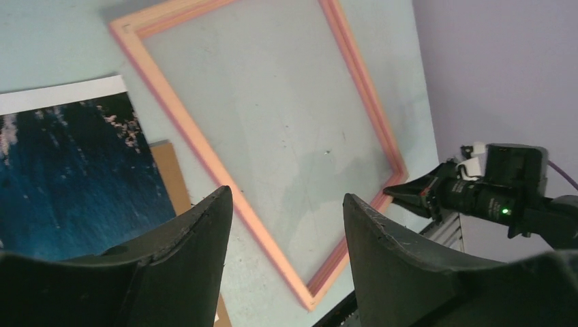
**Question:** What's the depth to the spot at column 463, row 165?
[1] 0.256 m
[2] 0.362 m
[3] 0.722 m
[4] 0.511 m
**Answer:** 4

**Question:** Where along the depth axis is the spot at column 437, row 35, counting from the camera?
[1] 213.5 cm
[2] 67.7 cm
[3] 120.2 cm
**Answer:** 2

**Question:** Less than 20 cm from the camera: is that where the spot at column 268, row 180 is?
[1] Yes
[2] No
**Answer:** 2

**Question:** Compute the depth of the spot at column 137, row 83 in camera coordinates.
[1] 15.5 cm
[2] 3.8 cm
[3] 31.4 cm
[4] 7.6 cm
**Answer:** 3

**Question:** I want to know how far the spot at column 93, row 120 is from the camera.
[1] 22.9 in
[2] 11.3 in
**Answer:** 2

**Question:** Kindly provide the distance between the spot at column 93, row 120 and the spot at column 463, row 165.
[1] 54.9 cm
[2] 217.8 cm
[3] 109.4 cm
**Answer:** 1

